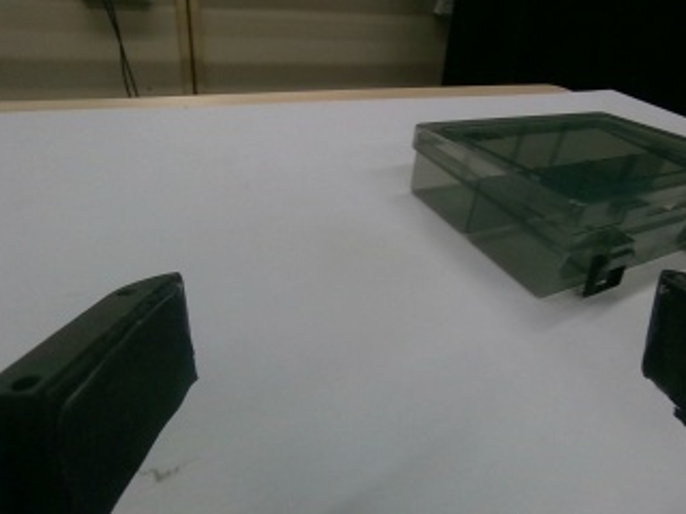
[INFO] the box at pixel (x=579, y=193) distance from viewpoint: 21.7 cm
[INFO] 3D distance between the box at pixel (x=579, y=193) and point (x=183, y=431): 19.9 cm
[INFO] point (x=333, y=73) depth value: 167.2 cm
[INFO] closer to viewer point (x=292, y=56) vs point (x=228, y=150): Point (x=228, y=150)
[INFO] distance camera to point (x=183, y=431): 16.2 cm
[INFO] point (x=476, y=157) camera distance: 25.8 cm
[INFO] point (x=292, y=56) ↔ point (x=333, y=73) distance: 17.2 cm
